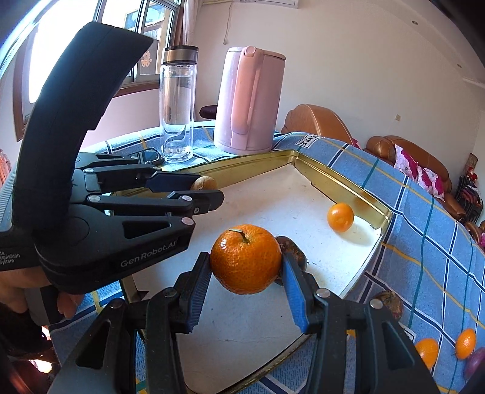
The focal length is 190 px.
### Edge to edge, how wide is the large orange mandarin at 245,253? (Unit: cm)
4.2 centimeters

